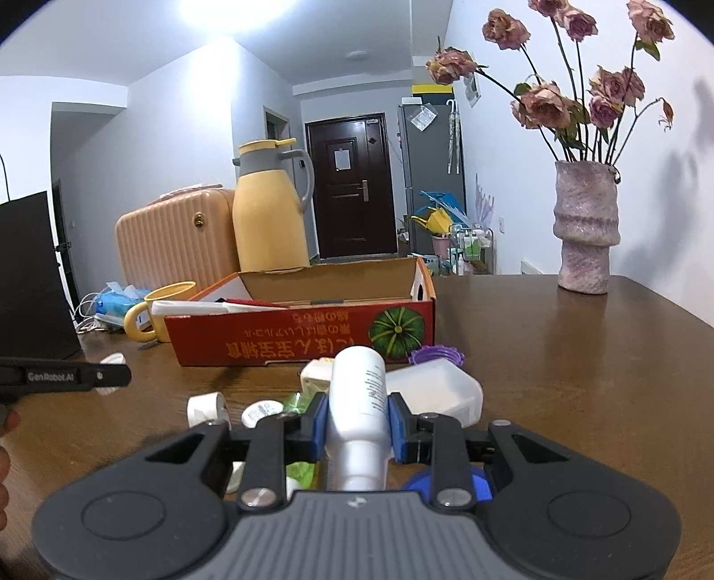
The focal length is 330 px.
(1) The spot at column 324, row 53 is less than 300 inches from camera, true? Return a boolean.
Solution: true
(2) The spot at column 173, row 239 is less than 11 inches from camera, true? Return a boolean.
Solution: false
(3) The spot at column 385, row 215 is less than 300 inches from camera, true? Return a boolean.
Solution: true
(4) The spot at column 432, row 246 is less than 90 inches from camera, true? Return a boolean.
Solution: false
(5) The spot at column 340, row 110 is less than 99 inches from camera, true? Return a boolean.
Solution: false
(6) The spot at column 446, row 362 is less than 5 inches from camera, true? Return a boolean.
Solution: false
